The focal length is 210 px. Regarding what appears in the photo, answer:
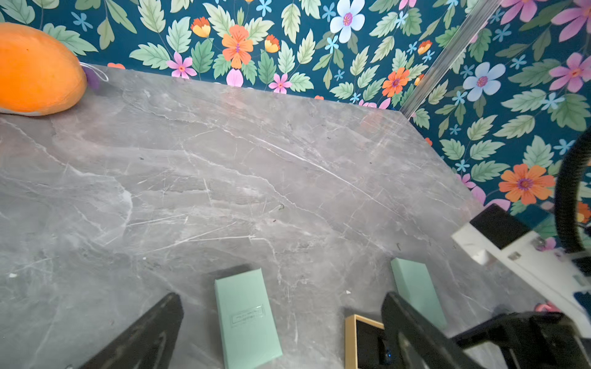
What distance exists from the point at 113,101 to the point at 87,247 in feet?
0.84

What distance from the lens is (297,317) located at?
241 millimetres

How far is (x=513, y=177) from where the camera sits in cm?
50.3

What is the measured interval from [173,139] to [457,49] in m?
0.76

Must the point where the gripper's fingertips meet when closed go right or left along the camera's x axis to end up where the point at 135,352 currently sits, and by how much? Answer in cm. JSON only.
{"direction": "left", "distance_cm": 4.4}

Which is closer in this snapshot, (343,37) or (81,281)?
(81,281)

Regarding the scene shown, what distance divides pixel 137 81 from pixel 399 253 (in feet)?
1.87

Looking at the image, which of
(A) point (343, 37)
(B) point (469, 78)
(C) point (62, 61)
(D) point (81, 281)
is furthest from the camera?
(B) point (469, 78)

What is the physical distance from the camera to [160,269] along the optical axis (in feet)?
0.76

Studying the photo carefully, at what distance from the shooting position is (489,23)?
523mm

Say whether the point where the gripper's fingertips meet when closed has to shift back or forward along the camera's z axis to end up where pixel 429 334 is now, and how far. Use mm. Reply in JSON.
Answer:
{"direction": "back", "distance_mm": 22}

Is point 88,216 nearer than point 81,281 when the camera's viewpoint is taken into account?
No

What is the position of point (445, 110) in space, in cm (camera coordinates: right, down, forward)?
(48.1, -21.1, 62.5)

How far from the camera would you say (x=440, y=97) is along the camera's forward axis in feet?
2.08

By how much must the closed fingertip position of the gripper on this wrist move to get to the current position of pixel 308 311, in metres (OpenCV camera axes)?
(0.028, 0.091, 0.154)

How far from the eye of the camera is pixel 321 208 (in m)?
0.35

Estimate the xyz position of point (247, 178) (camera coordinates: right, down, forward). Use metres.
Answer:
(-0.063, -0.011, 0.344)

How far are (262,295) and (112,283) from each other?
0.15 metres

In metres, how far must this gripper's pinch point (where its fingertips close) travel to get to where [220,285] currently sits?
0.14

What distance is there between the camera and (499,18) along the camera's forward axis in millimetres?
506

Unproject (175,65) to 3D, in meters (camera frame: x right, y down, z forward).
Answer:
(-0.242, -0.248, 0.460)

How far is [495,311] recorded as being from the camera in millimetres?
321

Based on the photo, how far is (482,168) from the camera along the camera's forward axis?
554 millimetres

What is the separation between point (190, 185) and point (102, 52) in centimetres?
35.7

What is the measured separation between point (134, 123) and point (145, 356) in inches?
14.98

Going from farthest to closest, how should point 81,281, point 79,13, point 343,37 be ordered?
point 343,37 > point 79,13 > point 81,281

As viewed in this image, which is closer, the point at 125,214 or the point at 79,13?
the point at 125,214
